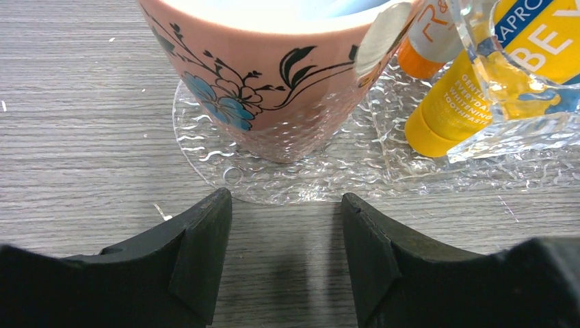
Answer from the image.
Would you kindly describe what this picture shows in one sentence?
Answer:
Two black gripper fingers point towards a pinkish cup with a floral pattern, which sits on a clear textured surface beside yellow and orange containers on a wood-grain surface.
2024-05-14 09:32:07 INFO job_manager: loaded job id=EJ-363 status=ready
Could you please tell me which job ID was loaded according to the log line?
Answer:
The loaded job ID was EJ-363.
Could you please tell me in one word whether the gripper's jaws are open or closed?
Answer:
Open
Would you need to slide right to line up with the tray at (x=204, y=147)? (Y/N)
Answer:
N
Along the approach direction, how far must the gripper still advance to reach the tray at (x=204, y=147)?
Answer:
0.029 m
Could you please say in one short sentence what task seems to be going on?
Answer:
The gripper seems to be picking up or placing a flower-patterned cup.
